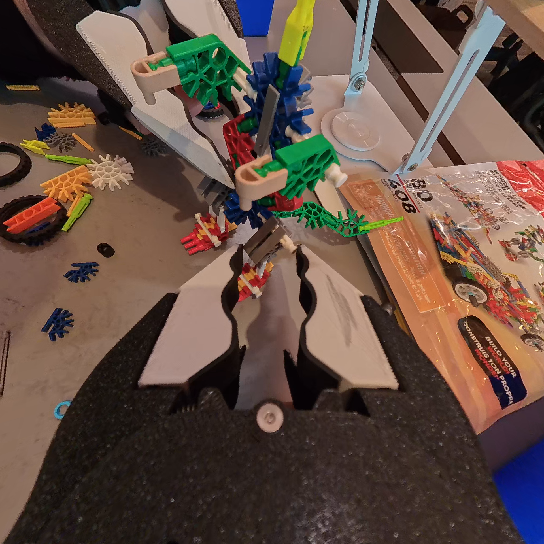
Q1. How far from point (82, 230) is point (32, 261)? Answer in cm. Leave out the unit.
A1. 3.9

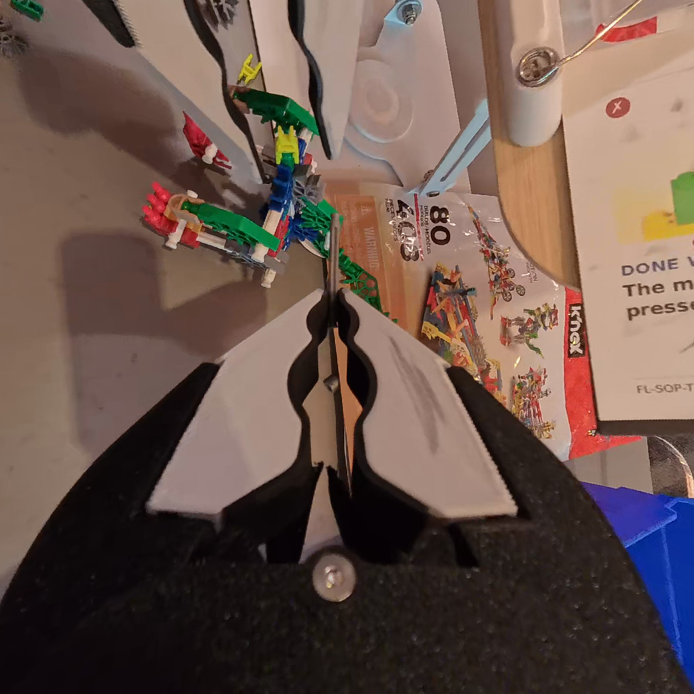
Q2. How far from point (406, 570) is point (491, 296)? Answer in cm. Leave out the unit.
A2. 31.5

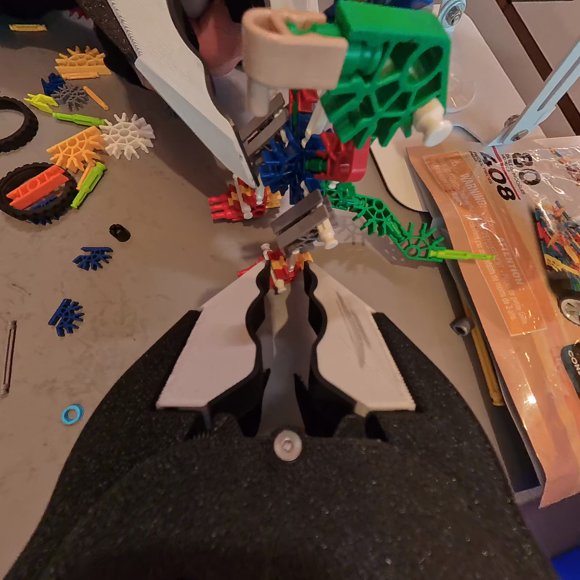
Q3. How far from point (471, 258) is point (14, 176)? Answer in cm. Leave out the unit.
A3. 31.2

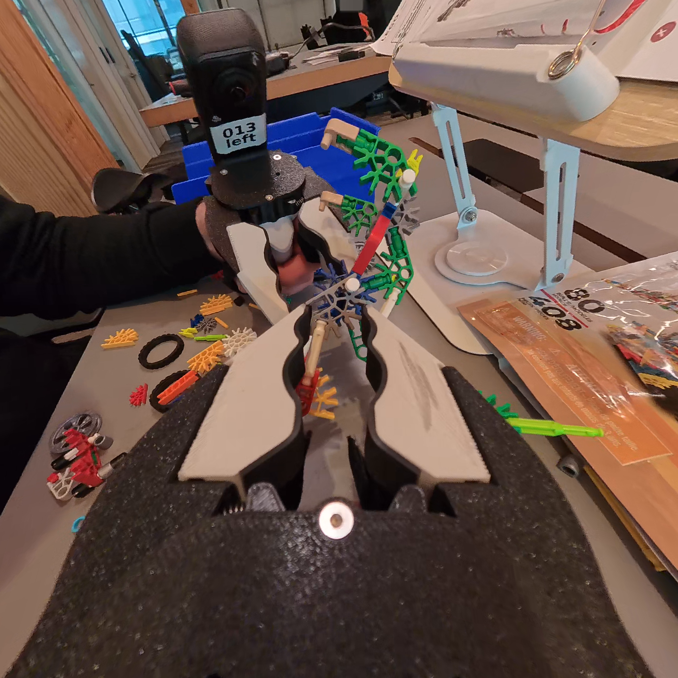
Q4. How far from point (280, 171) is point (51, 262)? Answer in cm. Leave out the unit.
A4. 30.7

